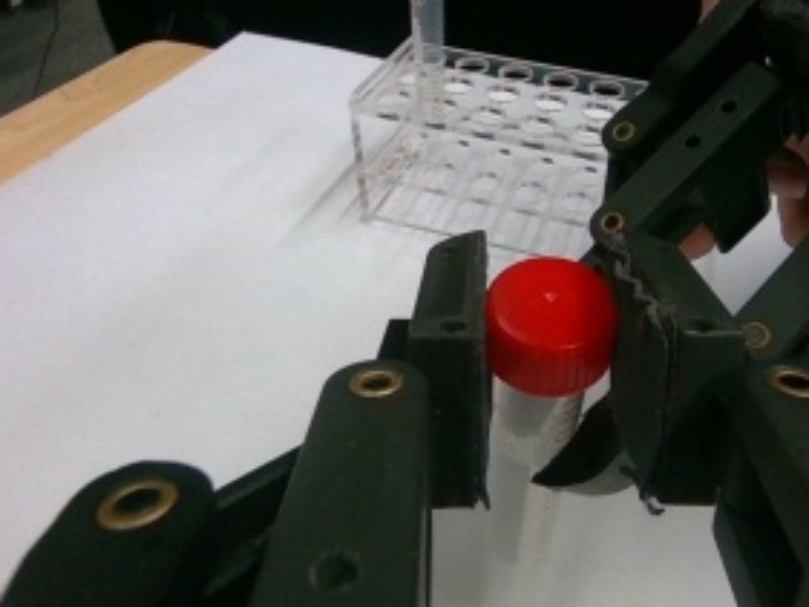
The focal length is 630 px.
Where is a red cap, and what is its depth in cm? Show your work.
Position in the image: (551, 312)
Edges: (551, 257), (551, 395)
Size in pixels = 395 - 257 = 138 px
True size ~ 2.0 cm
Distance from the camera = focal length * true size / size in pixels = 630 * 2.0 / 138 = 9.1 cm
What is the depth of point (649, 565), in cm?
21.2
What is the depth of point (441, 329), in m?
0.076
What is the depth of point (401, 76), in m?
0.322
